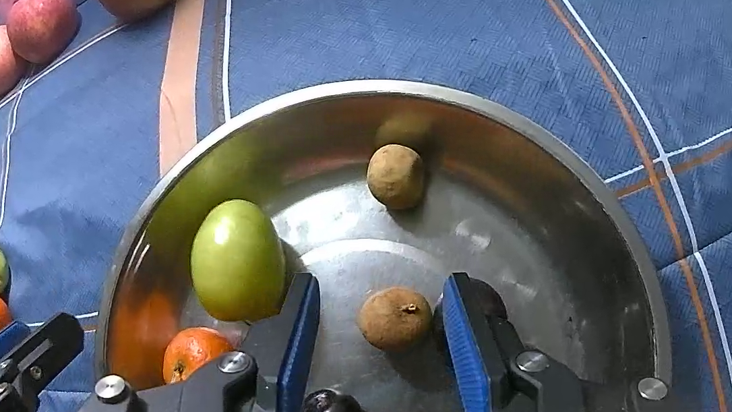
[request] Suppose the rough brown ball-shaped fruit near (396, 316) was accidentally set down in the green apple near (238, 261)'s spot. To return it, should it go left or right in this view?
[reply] Right.
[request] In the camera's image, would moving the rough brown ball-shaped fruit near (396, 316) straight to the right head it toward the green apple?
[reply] No.
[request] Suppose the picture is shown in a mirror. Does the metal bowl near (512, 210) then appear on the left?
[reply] Yes.
